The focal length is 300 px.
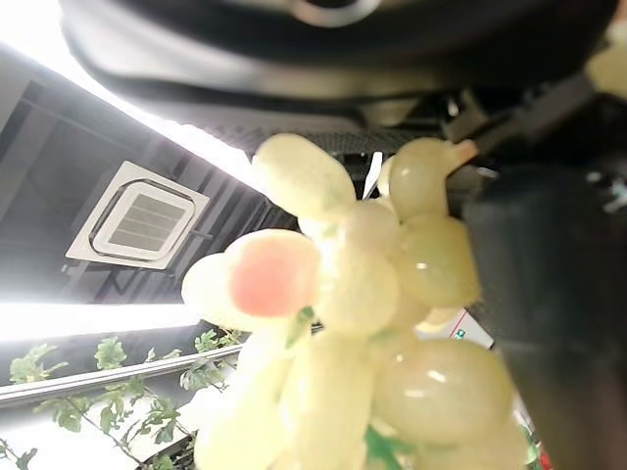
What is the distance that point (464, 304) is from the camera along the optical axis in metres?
0.079

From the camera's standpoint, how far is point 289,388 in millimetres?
80

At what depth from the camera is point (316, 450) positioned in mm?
73

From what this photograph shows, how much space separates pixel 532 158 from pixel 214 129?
0.236 feet

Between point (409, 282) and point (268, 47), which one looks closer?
point (268, 47)

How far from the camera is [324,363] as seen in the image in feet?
0.254

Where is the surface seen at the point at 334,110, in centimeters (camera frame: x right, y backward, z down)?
(0.1, -6.2, -2.8)

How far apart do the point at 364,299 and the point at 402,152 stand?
0.043 meters

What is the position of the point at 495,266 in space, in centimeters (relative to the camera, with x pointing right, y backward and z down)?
(3.7, -6.6, 0.5)

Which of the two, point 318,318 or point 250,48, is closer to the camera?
point 250,48

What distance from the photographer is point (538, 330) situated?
62mm

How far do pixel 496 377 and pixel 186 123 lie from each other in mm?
95

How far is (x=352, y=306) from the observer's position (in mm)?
78

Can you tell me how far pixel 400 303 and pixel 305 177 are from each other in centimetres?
4.4

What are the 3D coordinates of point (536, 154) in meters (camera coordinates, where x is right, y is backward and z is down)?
(0.045, -0.064, -0.020)

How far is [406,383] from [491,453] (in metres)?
0.028

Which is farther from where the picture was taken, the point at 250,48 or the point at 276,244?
the point at 276,244

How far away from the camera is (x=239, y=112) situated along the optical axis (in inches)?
2.45

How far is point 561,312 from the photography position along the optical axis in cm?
5.9

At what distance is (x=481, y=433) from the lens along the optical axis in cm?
7.5
